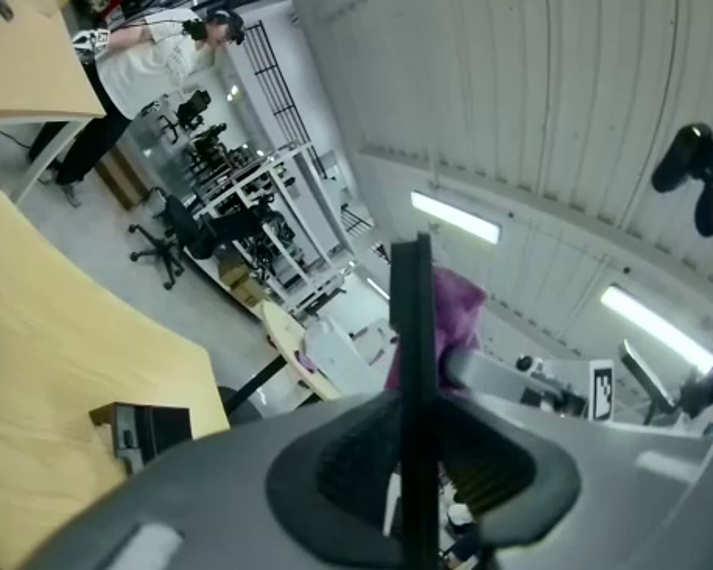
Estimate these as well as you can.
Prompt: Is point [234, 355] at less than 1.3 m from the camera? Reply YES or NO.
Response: NO

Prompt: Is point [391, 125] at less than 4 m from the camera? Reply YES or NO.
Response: YES

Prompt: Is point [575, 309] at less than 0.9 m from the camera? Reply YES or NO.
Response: NO

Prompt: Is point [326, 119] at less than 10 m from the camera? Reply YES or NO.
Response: YES

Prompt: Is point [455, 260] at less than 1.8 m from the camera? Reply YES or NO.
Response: NO

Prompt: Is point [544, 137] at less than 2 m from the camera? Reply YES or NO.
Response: YES

